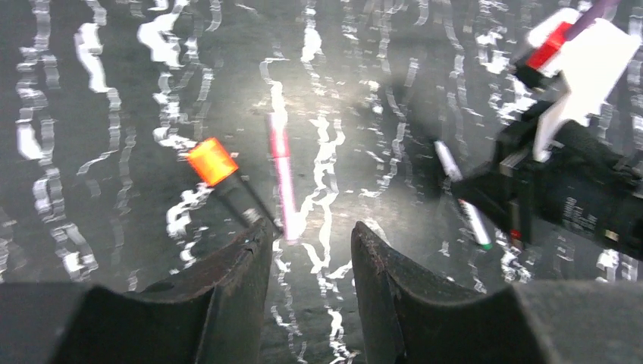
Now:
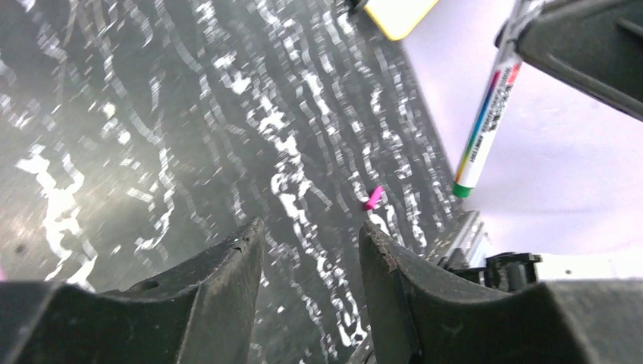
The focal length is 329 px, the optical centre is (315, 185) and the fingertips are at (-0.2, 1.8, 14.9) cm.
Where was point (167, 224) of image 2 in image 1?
[386, 184]
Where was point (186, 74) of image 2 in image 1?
[445, 54]
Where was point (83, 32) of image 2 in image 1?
[373, 15]
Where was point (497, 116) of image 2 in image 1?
out of view
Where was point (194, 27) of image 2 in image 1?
[469, 2]
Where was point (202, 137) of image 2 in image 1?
[439, 116]
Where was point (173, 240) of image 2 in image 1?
[389, 198]
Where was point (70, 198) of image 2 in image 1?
[333, 148]
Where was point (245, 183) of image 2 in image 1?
[462, 166]
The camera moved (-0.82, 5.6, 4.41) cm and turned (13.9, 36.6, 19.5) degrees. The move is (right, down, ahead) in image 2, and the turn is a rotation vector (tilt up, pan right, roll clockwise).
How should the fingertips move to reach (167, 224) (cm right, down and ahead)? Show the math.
In image 1: (386, 184)
Lens distortion: small
With the camera's turn undone = (386, 184) rotated by (-13.9, -36.6, -19.5) degrees = (178, 282)
Parallax in y = 282 − 224 = 58 px
Pixels from centre = 282 − 185 = 97 px
Depth = (focal length × move down − pixels from centre × move ahead) / parallax = (329 × 5.6 − 97 × 4.41) / 58 = (1842.4 − 427.77) / 58 = 1414.63 / 58 = 24.4 cm
Right of the camera = (x − centre x) × depth / focal length = (167 − 315) × 24.4 / 329 = -11.0 cm
Down from the camera = (y − centre y) × depth / focal length = (224 − 185) × 24.4 / 329 = 2.9 cm
From the fingertips = (right, down, depth) − fingertips = (-11.0, 2.9, 24.4) − (-0.2, 1.8, 14.9) = (-10.8, 1.1, 9.5) cm
Between the fingers? no
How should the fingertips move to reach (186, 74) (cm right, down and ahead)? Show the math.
In image 1: (445, 54)
Lens distortion: small
With the camera's turn undone = (445, 54) rotated by (-13.9, -36.6, -19.5) degrees = (193, 144)
Parallax in y = 144 − 74 = 70 px
Pixels from centre = 144 − 185 = -41 px
Depth = (focal length × move down − pixels from centre × move ahead) / parallax = (329 × 5.6 − (-41) × 4.41) / 70 = (1842.4 − (-180.81)) / 70 = 2023.21 / 70 = 28.9 cm
Right of the camera ≈ -11.5 cm
Down from the camera ≈ -9.8 cm
From the fingertips = (right, down, depth) − fingertips = (-11.5, -9.8, 28.9) − (-0.2, 1.8, 14.9) = (-11.3, -11.6, 14.0) cm
Between the fingers? no
